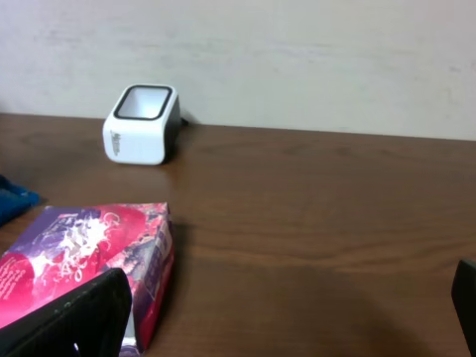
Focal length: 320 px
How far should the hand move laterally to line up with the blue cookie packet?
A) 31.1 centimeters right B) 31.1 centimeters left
B
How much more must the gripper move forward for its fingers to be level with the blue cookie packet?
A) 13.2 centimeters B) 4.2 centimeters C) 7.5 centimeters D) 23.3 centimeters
D
